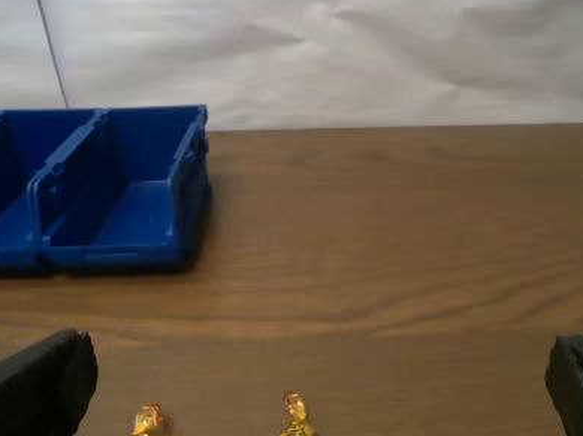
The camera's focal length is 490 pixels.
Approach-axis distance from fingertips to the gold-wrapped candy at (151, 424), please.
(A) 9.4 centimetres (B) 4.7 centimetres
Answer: (A) 9.4 centimetres
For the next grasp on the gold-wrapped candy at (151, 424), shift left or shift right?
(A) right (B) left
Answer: (B) left
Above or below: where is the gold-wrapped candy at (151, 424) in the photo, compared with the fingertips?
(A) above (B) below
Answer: (B) below
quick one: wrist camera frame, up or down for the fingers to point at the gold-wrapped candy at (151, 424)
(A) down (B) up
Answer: (A) down
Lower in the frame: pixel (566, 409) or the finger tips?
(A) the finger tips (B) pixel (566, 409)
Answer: (B) pixel (566, 409)
